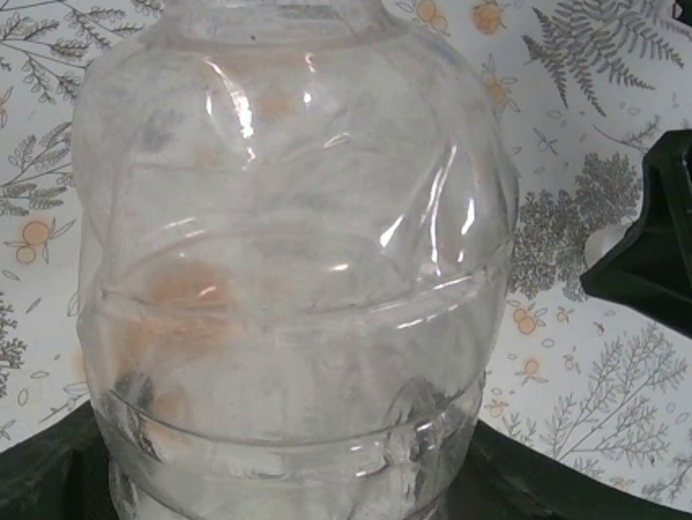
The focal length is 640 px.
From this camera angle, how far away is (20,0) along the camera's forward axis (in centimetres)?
28.8

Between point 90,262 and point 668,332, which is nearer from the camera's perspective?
point 90,262

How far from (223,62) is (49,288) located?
148 mm

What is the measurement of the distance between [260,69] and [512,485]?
0.301 meters

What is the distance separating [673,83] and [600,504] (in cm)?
42.3

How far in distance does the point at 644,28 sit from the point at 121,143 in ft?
1.087

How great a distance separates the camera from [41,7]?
0.956 feet

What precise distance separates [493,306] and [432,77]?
0.435 ft

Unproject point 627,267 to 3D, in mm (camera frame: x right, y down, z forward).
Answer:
(139, 4, 333)

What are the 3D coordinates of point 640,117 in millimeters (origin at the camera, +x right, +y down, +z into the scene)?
(181, -87, 424)

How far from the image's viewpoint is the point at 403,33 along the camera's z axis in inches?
14.45

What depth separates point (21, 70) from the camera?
285 mm

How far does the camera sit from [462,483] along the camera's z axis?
0.104 metres

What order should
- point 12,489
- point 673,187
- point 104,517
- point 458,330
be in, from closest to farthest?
point 12,489 < point 104,517 < point 673,187 < point 458,330

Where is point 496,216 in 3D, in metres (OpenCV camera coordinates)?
(0.084, -0.024, 0.377)

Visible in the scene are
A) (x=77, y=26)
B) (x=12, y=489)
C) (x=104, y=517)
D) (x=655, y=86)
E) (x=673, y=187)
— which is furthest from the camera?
(x=655, y=86)

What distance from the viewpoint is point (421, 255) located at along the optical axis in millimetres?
358

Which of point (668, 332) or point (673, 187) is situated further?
point (668, 332)

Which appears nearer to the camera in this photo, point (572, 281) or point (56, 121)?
point (56, 121)

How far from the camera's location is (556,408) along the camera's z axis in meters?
0.381

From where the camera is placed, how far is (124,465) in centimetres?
11.2

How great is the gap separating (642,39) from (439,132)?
0.518ft

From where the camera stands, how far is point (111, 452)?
0.358 feet
